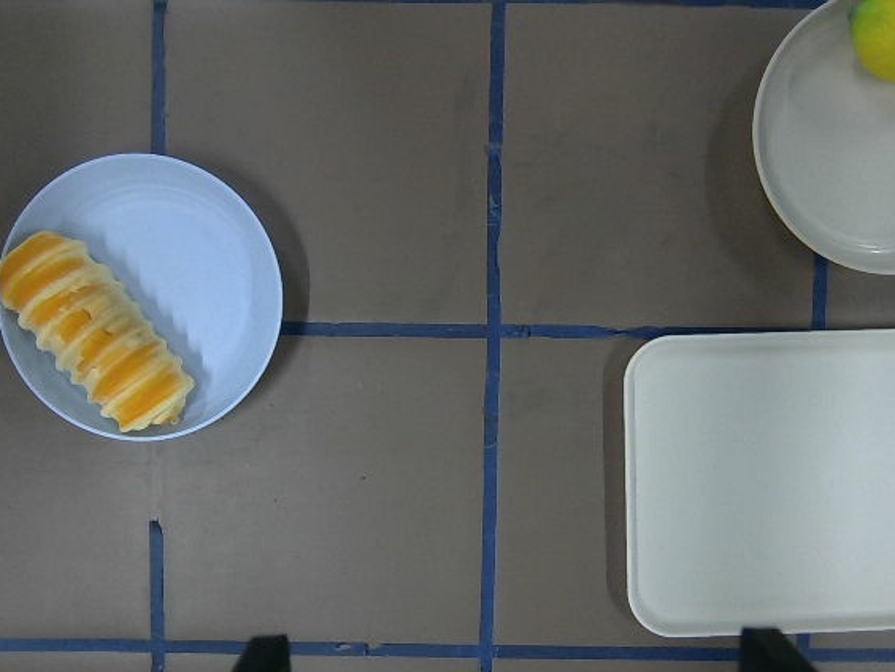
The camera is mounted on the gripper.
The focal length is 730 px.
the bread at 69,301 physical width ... 65mm
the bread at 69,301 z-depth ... 492mm
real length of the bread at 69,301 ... 156mm
